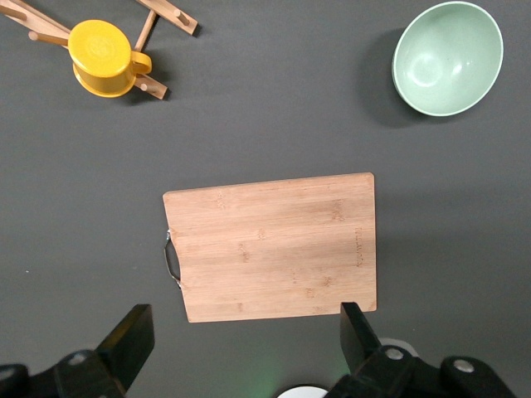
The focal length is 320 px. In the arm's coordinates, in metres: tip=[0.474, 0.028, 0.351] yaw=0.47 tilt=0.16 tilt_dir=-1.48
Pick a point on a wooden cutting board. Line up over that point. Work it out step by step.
Wooden cutting board: at (275, 249)
Where the gripper would land: (274, 190)
Error right in the picture ≈ 0.000 m
Error up in the picture ≈ -0.099 m
Picture right, in the arm's axes = (cos(yaw), sin(yaw)) = (cos(0.47), sin(0.47)) = (0.892, 0.453)
Picture up, in the arm's axes = (-sin(yaw), cos(yaw)) = (-0.453, 0.892)
Move = error right × picture right + error up × picture up = 0.000 × (0.892, 0.453) + (-0.099) × (-0.453, 0.892) = (0.045, -0.088) m
Goal = tip + move = (0.474, 0.028) + (0.045, -0.088) = (0.519, -0.060) m
Distance to move = √(0.045² + (-0.088)²) = 0.099 m
Already lined up (within 0.02 m)? 0.099 ≥ 0.02, so no
